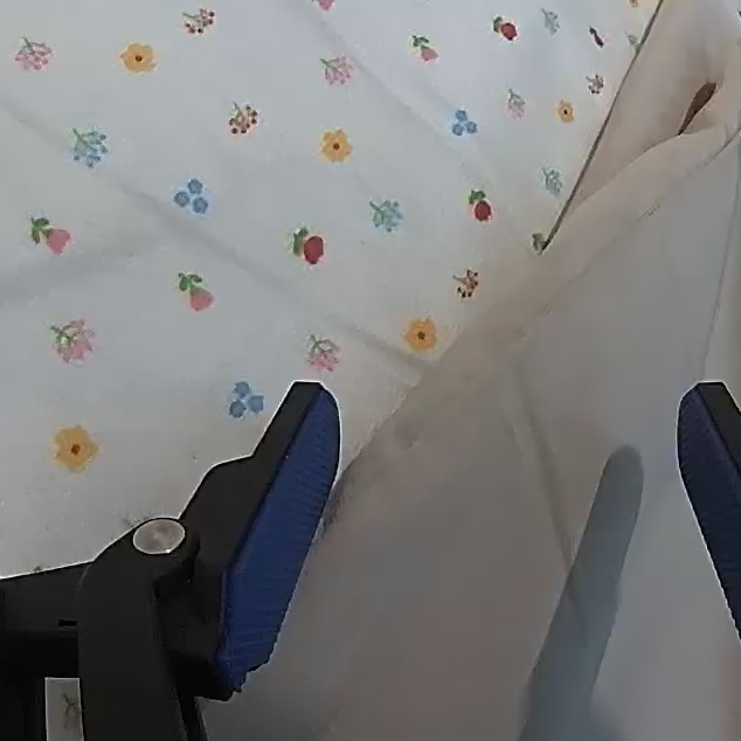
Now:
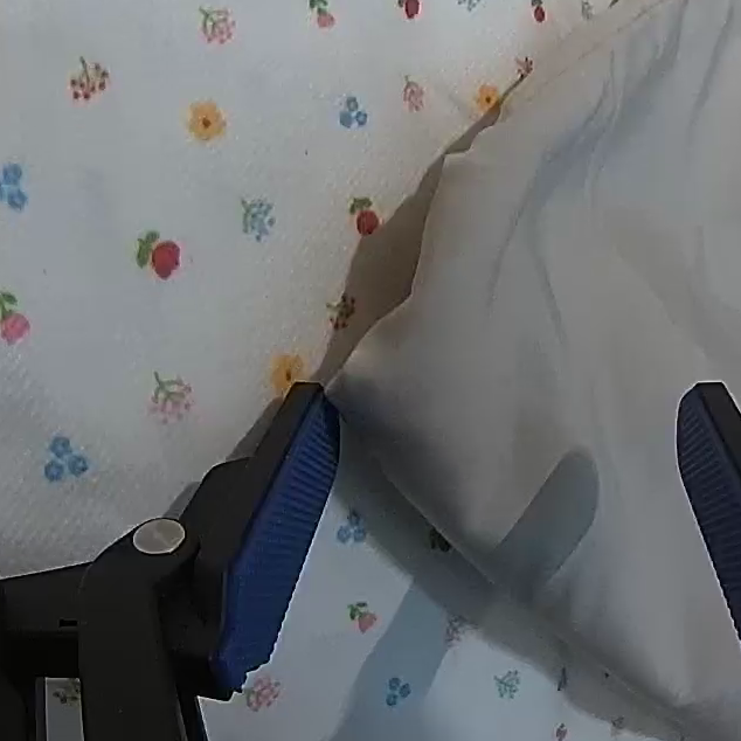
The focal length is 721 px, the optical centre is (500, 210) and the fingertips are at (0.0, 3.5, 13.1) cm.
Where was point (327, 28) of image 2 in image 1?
[204, 308]
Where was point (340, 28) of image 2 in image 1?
[220, 304]
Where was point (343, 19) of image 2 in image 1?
[222, 292]
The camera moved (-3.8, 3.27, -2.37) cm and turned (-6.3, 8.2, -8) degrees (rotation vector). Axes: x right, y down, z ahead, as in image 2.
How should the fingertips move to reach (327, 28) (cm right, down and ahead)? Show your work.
In image 1: (204, 308)
Lens distortion: large, but it mostly cancels out here
Corrected for the turn = (204, 308) rotated by (6.3, -8.2, 8) degrees = (71, 180)
Shift in x = 71 - 327 = -256 px
Pixels from centre = 71 - 500 = -429 px
Depth = (focal length * move right - pixels from centre * move ahead) / shift = (721 * (-3.8) - (-429) * (-2.37)) / (-256) = (-2739.8 - 1016.73) / (-256) = -3756.53 / (-256) = 14.7 cm
Right of the camera ~ -3.7 cm
Down from the camera ~ -3.9 cm
Offset = (right, down, depth) - fingertips = (-3.7, -3.9, 14.7) - (0.0, 3.5, 13.1) = (-3.7, -7.4, 1.6) cm
If I closed now, would that point be between the fingertips? no
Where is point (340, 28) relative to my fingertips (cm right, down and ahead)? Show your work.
In image 1: (220, 304)
Lens distortion: large, but it mostly cancels out here
Corrected for the turn = (220, 304) rotated by (6.3, -8.2, 8) degrees = (90, 178)
Shift in x = 90 - 340 = -250 px
Pixels from centre = 90 - 500 = -410 px
Depth = (focal length * move right - pixels from centre * move ahead) / shift = (721 * (-3.8) - (-410) * (-2.37)) / (-250) = (-2739.8 - 971.7) / (-250) = -3711.5 / (-250) = 14.8 cm
Right of the camera ~ -3.4 cm
Down from the camera ~ -3.9 cm
Offset = (right, down, depth) - fingertips = (-3.4, -3.9, 14.8) - (0.0, 3.5, 13.1) = (-3.4, -7.4, 1.7) cm
If I closed now, would that point be between the fingertips? no
